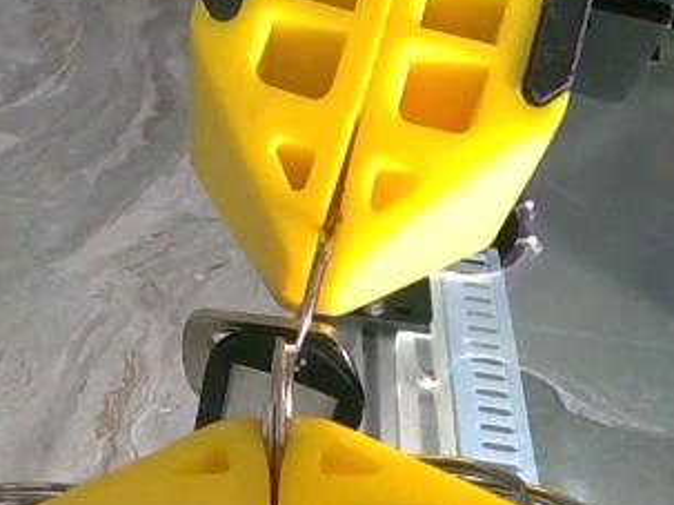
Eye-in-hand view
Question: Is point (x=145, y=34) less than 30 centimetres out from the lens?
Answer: no

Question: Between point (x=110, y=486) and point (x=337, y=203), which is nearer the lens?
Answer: point (x=110, y=486)

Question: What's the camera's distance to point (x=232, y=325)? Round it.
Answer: 12 centimetres

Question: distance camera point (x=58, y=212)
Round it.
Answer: 52 centimetres

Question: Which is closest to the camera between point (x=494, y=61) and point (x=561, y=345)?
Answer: point (x=494, y=61)

